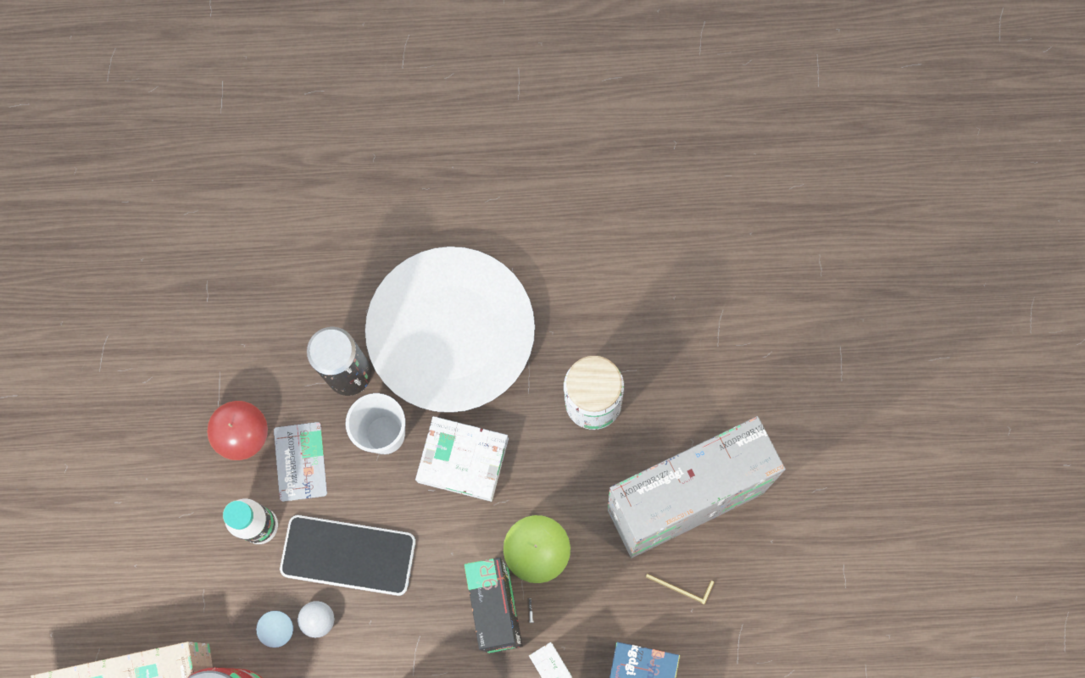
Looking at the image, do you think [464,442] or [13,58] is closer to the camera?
[464,442]

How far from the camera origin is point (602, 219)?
1840 millimetres

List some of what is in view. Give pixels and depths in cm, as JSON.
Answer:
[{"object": "cup", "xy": [376, 424], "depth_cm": 179.0}, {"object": "bottle", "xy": [250, 521], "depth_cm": 166.5}]

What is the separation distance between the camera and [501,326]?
1.810m

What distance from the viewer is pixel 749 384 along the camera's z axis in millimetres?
1792

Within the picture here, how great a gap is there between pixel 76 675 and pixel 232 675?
17.6 cm

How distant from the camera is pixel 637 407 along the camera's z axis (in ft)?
5.872

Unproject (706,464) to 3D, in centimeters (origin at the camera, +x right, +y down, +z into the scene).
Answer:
(16.4, 12.5, 156.0)

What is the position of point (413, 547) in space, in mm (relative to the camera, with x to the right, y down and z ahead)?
(-146, 235, 1755)

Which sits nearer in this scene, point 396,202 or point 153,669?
point 153,669

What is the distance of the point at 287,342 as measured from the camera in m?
1.819

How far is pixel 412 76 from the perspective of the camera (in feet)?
6.187

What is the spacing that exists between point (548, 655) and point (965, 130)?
791 millimetres

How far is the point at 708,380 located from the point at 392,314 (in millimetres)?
373

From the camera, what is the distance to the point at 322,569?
1752 millimetres

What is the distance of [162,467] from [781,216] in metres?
0.778

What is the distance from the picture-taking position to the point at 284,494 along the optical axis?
1.779 m

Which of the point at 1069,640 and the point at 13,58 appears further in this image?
the point at 13,58
